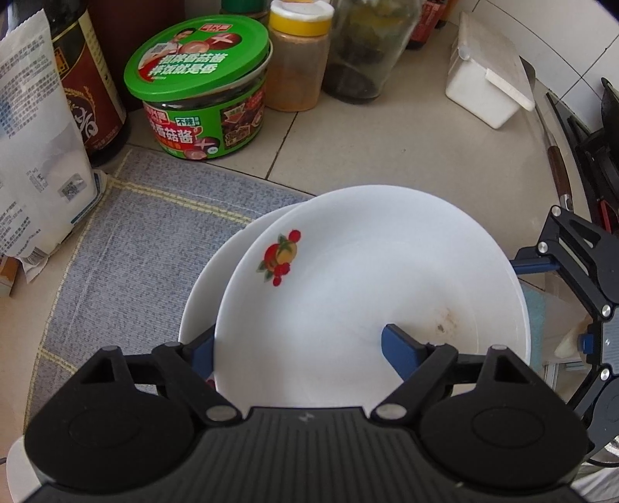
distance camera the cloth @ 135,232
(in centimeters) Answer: Depth: 18.1 cm.
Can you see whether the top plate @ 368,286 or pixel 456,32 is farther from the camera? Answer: That's pixel 456,32.
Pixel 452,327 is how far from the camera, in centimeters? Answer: I'd say 15.9 cm.
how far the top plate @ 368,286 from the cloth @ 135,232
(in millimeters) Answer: Estimated: 162 mm.
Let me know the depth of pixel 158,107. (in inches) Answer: 5.9 in.
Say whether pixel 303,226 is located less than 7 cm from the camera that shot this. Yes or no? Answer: no
